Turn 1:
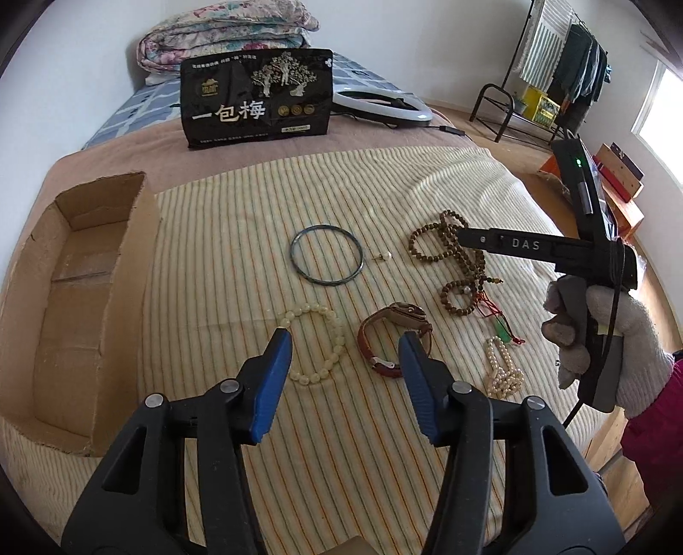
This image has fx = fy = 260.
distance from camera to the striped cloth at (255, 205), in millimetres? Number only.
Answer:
275
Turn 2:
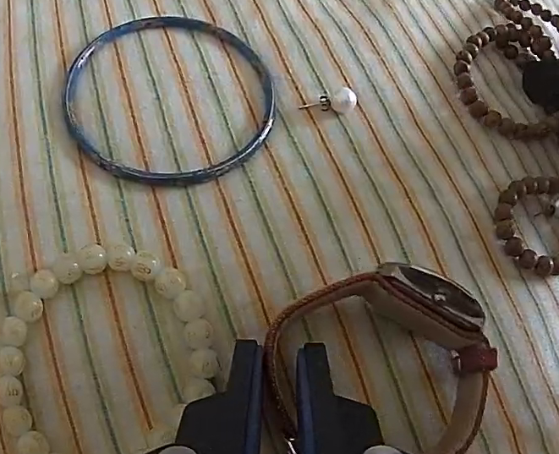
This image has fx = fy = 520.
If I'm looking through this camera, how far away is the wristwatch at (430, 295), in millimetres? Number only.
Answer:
135
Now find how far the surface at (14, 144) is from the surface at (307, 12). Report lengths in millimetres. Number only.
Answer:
121
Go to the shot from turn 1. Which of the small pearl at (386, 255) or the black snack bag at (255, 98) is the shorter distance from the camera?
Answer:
small pearl
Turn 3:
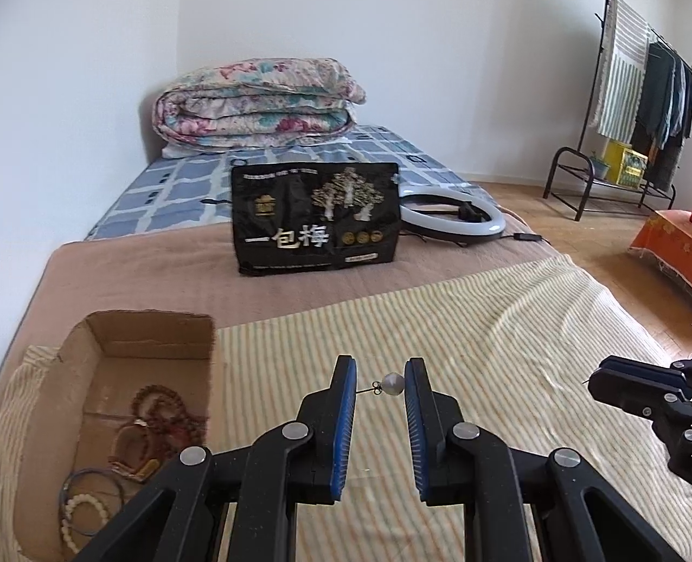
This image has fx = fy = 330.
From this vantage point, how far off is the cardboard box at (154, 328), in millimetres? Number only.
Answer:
301
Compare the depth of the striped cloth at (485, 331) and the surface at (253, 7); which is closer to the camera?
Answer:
striped cloth at (485, 331)
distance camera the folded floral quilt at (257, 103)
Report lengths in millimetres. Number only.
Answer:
997
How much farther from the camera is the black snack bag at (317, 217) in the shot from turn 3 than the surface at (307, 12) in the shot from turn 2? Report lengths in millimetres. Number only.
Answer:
257
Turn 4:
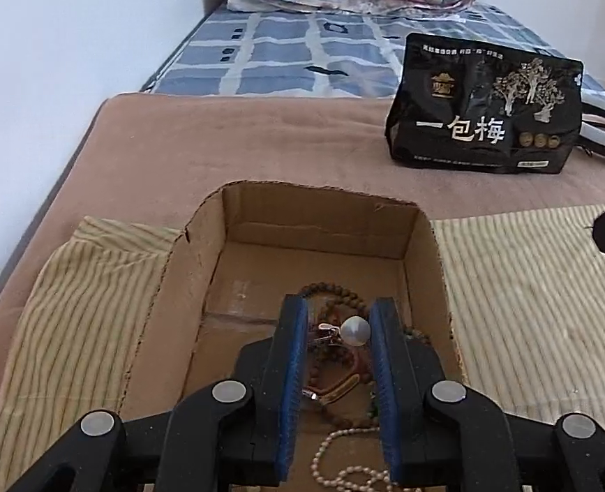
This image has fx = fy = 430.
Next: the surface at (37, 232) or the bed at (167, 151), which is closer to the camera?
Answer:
surface at (37, 232)
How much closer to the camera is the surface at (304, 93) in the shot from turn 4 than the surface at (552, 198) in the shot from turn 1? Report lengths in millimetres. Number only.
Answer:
564
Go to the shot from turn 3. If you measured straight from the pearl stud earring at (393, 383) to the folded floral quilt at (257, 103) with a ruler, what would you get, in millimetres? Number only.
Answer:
1132
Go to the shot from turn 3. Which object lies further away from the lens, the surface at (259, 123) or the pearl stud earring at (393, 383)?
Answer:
surface at (259, 123)
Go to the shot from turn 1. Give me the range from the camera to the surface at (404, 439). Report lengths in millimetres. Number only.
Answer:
163
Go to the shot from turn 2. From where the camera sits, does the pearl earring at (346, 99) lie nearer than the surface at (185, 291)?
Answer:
No
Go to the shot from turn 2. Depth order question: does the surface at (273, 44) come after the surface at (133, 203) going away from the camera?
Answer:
Yes
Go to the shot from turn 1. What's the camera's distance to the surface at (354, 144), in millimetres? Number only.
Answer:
393
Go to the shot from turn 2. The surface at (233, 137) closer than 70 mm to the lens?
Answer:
No
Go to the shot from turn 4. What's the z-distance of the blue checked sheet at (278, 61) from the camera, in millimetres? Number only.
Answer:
756
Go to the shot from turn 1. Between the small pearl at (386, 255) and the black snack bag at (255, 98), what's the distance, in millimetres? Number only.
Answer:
306
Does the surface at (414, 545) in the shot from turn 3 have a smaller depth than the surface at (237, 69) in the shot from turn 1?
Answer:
Yes
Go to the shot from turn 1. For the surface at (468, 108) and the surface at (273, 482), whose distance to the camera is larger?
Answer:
surface at (468, 108)
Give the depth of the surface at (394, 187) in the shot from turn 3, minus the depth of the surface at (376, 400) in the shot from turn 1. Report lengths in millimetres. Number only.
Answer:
284
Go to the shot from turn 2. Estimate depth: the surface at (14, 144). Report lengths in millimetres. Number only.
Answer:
145
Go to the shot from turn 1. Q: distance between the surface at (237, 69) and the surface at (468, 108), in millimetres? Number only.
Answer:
2238
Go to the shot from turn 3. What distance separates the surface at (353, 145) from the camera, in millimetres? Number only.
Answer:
1196
